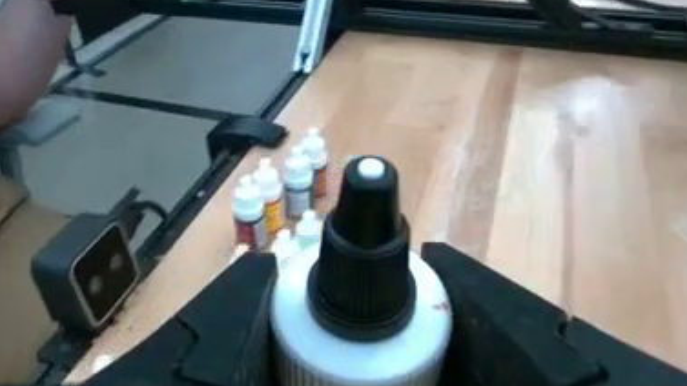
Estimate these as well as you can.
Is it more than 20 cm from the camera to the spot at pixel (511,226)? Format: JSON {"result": true}
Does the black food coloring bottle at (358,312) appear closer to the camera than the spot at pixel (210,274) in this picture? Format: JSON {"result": true}
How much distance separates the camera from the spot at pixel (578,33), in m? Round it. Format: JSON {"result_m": 0.57}
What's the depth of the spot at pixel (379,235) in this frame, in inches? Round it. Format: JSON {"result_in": 3}
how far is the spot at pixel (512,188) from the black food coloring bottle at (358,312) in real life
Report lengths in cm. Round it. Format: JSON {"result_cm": 35}
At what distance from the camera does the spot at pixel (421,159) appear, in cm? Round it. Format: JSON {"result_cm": 44}
